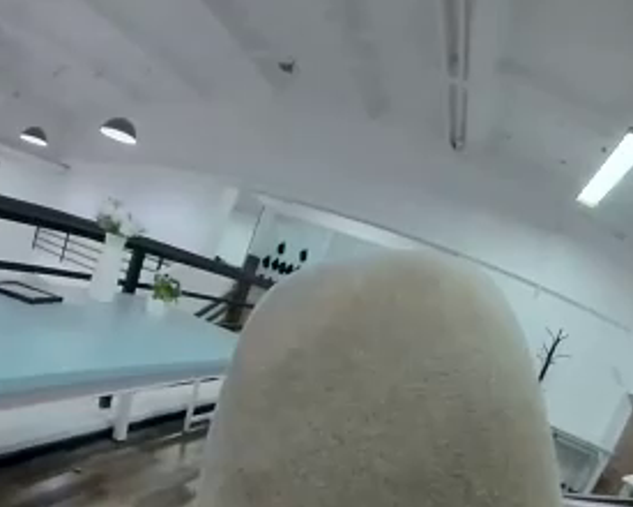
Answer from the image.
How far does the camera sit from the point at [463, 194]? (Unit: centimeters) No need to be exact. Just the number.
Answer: 414
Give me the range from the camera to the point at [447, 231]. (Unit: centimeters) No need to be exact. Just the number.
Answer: 408
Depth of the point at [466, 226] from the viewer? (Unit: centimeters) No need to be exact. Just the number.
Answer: 403
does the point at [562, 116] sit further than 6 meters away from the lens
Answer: No.
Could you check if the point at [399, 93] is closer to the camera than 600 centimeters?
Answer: Yes.
